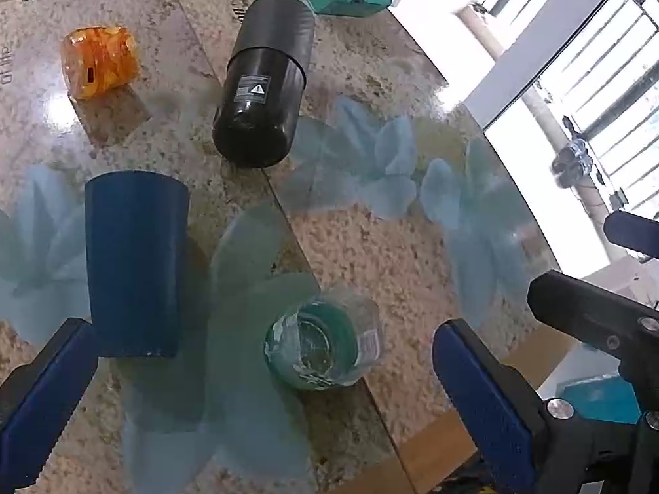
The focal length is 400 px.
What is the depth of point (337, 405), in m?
0.276
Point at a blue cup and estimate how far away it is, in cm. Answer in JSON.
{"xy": [135, 211], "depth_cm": 23.3}
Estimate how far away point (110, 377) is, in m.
0.244
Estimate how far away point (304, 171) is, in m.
0.365
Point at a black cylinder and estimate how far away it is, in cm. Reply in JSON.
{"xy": [255, 119], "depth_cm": 29.8}
